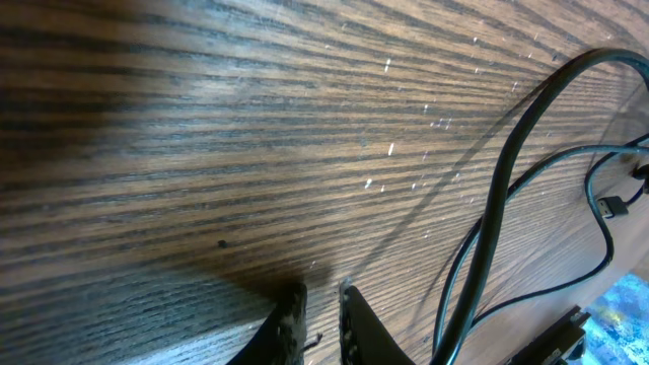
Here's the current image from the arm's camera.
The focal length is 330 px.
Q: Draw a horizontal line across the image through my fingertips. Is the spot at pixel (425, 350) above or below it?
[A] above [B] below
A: B
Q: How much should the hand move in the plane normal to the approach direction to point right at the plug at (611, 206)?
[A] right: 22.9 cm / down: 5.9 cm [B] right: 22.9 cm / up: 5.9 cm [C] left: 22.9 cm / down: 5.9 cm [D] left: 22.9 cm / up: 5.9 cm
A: A
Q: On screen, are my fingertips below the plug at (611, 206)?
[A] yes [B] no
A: A
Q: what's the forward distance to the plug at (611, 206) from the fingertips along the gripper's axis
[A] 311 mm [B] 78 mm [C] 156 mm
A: C
